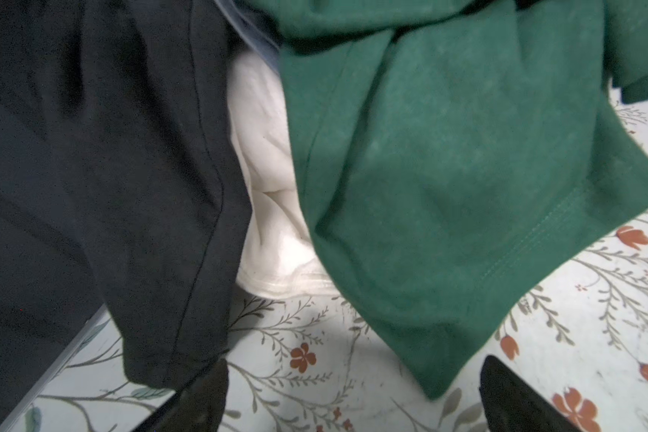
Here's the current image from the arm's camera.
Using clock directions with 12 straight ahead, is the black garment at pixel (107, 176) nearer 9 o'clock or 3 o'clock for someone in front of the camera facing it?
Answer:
3 o'clock
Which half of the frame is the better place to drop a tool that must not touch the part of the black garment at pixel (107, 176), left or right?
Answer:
Right
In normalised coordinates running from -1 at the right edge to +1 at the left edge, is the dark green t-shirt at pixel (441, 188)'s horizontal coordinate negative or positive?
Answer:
Negative
